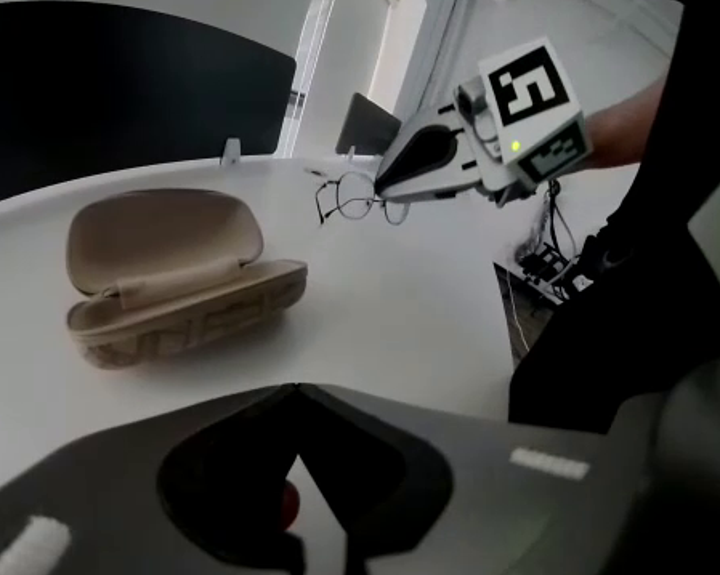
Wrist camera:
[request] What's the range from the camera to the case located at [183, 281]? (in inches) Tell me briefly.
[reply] It's roughly 6.1 inches from the lens.
